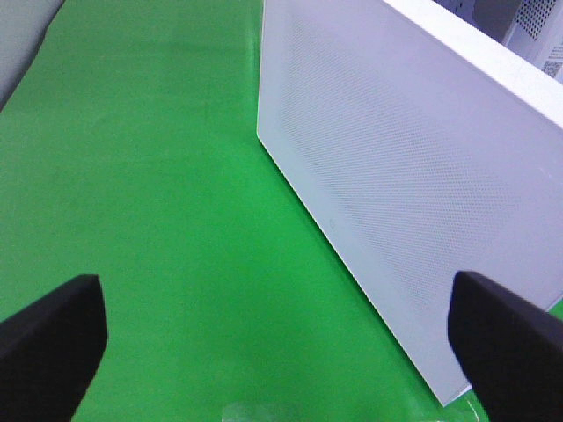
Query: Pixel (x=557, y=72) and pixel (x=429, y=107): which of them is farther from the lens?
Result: pixel (x=557, y=72)
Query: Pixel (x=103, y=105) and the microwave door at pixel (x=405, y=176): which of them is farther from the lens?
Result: pixel (x=103, y=105)
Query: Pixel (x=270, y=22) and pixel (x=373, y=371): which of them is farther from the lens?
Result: pixel (x=270, y=22)
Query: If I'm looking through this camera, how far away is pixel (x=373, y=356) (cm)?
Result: 34.6
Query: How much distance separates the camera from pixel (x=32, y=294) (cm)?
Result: 36.2
